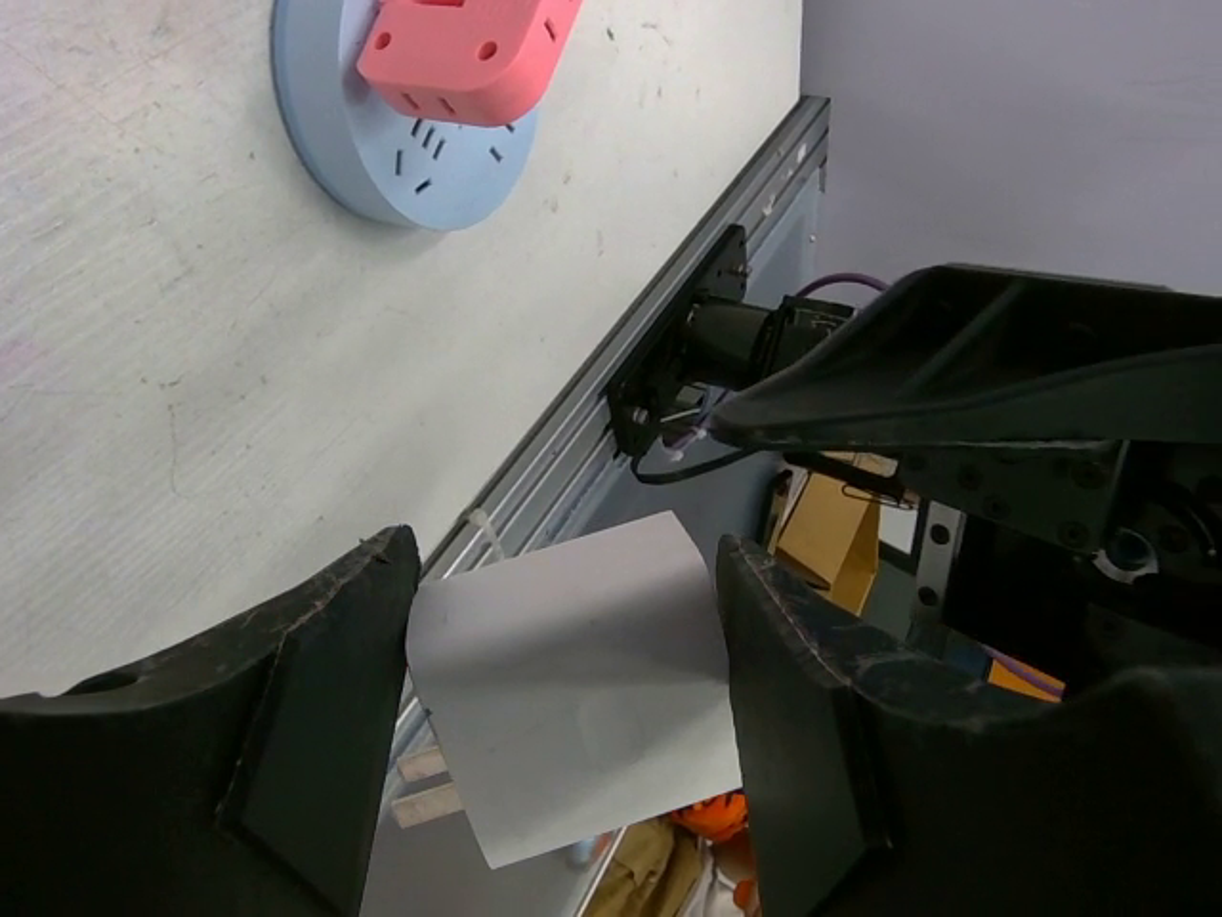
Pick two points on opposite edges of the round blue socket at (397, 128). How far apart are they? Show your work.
Physical size: about 9.3 cm
Edges: (271, 41), (501, 201)
Apparent size = sqrt((501 - 271)^2 + (201 - 41)^2) = 280 px
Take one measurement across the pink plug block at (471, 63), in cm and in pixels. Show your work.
Physical size: about 5.6 cm
Edges: (359, 63), (556, 63)
Apparent size = 556 - 359 = 197 px
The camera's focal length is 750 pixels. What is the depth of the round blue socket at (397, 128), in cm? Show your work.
Depth = focal length * physical size / apparent size = 750 * 9.3 / 280 = 24.9 cm
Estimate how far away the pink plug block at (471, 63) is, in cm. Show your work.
Depth = focal length * physical size / apparent size = 750 * 5.6 / 197 = 21.3 cm
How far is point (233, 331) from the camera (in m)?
0.24
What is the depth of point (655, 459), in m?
0.59
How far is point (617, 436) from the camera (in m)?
0.52
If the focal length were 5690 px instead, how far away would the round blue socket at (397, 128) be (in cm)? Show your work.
Depth = focal length * physical size / apparent size = 5690 * 9.3 / 280 = 189.0 cm
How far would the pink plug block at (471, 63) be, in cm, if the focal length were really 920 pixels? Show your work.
Depth = focal length * physical size / apparent size = 920 * 5.6 / 197 = 26.2 cm
